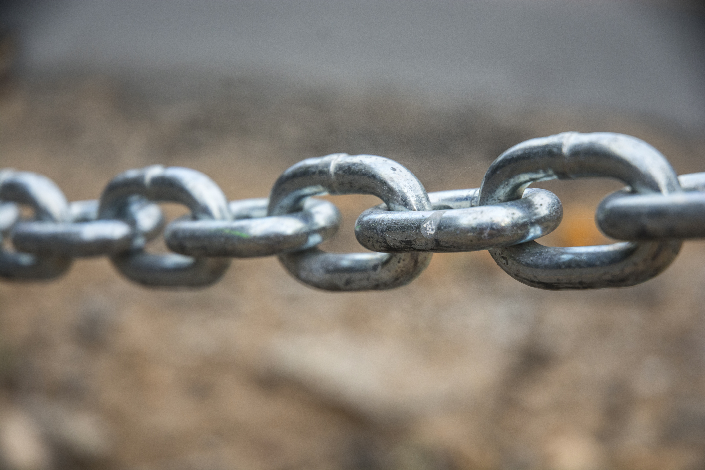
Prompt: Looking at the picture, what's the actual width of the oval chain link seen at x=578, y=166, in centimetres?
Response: 3.4 centimetres

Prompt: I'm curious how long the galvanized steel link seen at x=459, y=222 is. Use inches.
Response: 1.6 inches

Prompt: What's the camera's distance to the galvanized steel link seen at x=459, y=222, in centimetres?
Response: 15.0 centimetres

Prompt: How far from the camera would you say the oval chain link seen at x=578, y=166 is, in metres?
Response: 0.149 metres

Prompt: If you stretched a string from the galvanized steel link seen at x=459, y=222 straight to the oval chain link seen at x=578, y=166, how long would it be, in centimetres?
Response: 2.5 centimetres

